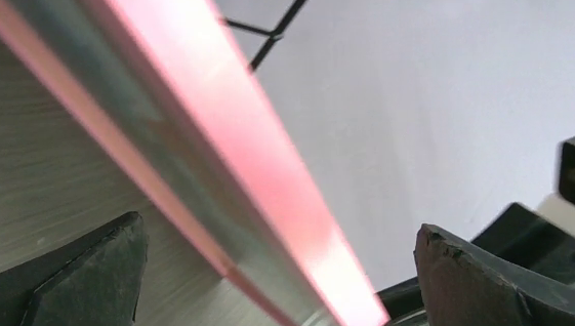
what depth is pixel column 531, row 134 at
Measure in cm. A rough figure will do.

59

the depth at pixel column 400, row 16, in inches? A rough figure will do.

25

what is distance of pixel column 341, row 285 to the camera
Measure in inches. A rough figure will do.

7

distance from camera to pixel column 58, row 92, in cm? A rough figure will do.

40

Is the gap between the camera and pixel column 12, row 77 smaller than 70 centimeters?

Yes

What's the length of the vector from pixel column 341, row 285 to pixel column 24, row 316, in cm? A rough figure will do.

13

